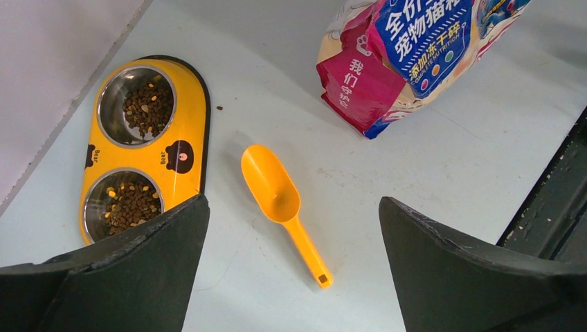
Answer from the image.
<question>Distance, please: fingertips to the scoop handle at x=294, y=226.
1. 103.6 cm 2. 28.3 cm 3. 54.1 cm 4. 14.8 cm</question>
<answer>2. 28.3 cm</answer>
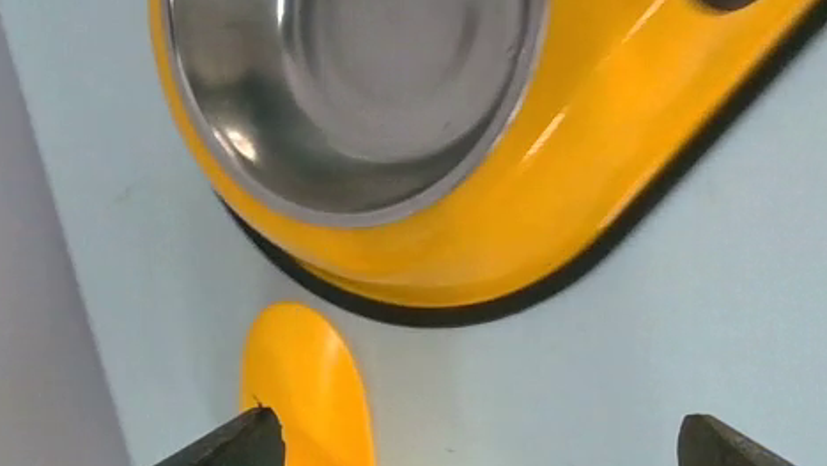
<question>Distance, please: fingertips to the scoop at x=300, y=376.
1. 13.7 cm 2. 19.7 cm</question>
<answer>1. 13.7 cm</answer>
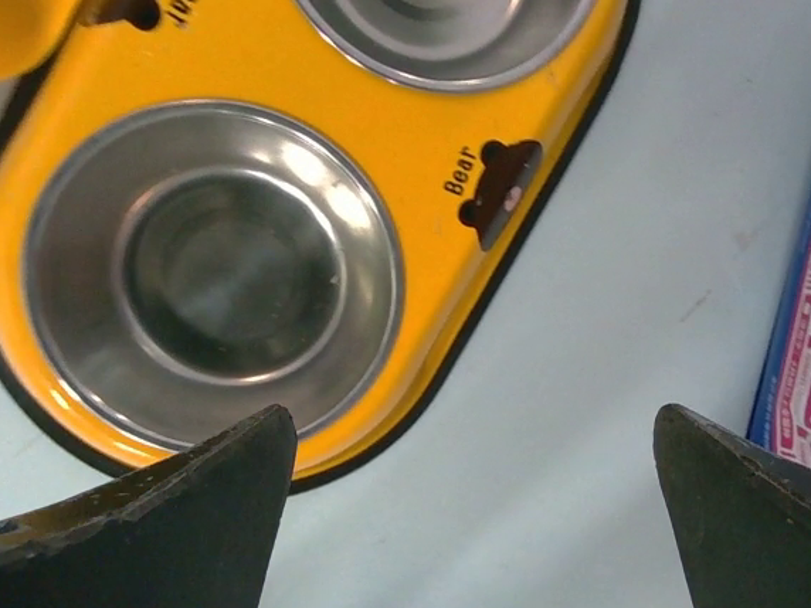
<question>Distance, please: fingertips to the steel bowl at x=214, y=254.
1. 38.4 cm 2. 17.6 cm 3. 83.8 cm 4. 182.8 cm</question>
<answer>2. 17.6 cm</answer>
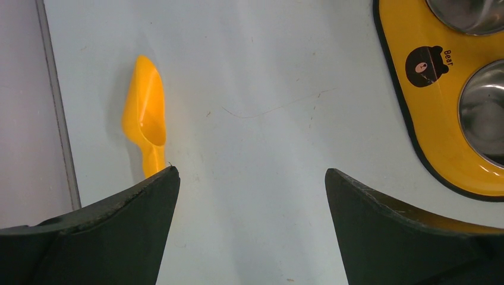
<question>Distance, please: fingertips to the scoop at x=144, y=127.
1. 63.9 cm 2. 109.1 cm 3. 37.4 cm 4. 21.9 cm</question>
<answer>4. 21.9 cm</answer>
